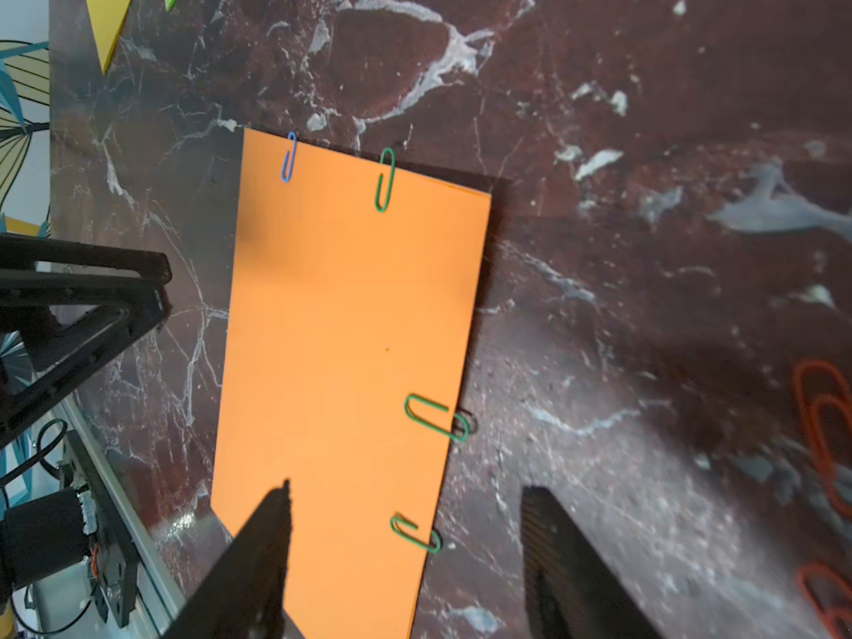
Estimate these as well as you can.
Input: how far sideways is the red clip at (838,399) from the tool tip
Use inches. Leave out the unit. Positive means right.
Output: +3.3
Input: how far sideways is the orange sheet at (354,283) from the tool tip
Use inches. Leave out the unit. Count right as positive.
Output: -0.8
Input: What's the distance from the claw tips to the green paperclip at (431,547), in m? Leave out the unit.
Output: 0.082
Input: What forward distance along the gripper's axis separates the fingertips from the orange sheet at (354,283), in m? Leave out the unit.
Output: 0.095
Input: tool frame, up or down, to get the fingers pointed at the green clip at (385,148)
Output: up
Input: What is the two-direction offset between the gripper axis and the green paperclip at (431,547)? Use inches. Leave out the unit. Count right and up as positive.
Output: (+0.3, -2.8)
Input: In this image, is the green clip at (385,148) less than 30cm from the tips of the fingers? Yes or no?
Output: Yes
